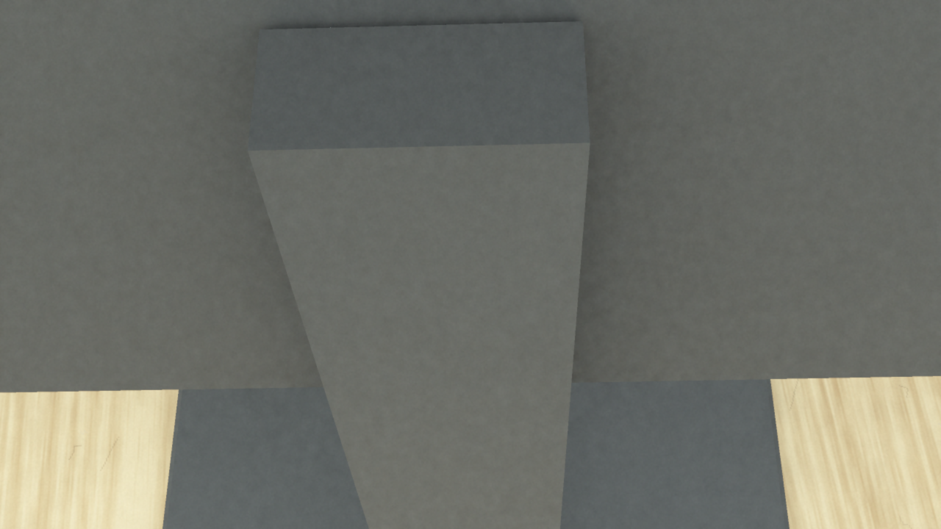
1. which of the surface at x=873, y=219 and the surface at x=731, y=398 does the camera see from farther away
surface at x=731, y=398
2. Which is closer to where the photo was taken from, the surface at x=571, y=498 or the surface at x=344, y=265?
surface at x=344, y=265
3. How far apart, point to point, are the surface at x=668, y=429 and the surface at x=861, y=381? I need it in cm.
7.9
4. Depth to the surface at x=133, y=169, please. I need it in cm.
26.3
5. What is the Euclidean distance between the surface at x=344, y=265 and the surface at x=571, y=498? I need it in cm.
24.0
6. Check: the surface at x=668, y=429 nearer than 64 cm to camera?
Yes.
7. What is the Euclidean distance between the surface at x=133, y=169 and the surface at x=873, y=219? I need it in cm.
15.5
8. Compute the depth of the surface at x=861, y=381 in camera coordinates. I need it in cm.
49.0
